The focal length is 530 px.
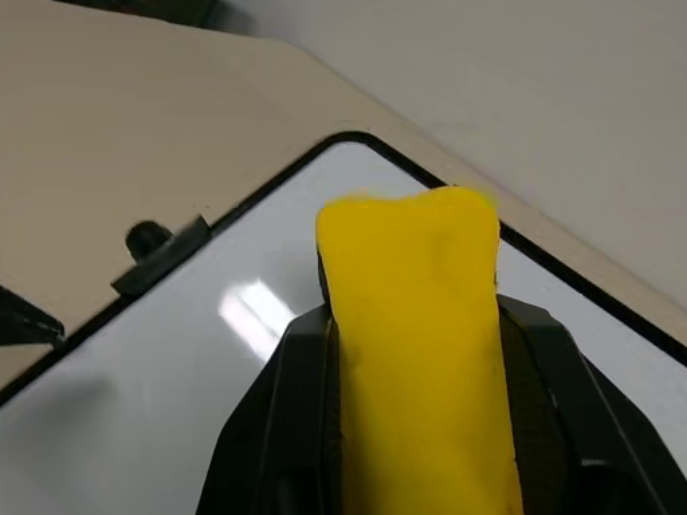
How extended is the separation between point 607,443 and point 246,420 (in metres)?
0.045

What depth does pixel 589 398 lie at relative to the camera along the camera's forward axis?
6.7cm

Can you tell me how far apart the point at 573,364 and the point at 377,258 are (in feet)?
0.131

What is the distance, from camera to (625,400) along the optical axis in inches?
2.70

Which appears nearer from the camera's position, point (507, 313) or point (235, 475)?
point (235, 475)

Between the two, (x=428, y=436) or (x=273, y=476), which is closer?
(x=273, y=476)

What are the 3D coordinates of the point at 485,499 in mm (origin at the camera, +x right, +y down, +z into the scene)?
(22, 38, 81)

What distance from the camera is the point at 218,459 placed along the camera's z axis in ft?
0.214

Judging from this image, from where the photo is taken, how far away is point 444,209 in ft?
0.349

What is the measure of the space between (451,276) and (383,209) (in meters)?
0.020

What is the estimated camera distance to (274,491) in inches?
2.36

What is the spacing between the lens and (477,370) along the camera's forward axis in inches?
3.46

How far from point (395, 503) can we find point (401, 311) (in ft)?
0.103

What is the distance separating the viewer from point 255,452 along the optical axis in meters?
0.065

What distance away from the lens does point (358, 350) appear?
90mm

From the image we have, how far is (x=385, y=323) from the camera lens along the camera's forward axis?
0.303 ft

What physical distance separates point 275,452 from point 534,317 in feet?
0.164

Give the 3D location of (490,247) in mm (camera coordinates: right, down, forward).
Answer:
(28, -2, 101)

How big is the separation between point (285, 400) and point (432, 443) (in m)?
0.028

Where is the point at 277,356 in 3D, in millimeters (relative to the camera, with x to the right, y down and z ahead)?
(-11, 16, 84)

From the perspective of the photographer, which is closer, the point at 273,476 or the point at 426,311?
the point at 273,476
